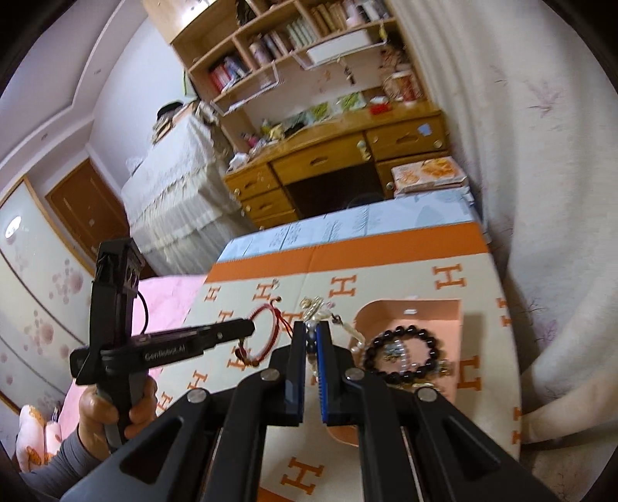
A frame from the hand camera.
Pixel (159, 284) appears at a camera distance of 112.1 centimetres.
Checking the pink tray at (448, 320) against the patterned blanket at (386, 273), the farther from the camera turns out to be the patterned blanket.
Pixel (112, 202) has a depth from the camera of 239.5 centimetres.
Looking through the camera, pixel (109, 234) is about 236.6 centimetres away.
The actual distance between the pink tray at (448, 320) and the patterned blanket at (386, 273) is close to 13.5 centimetres.
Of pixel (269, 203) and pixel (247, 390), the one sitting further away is pixel (269, 203).
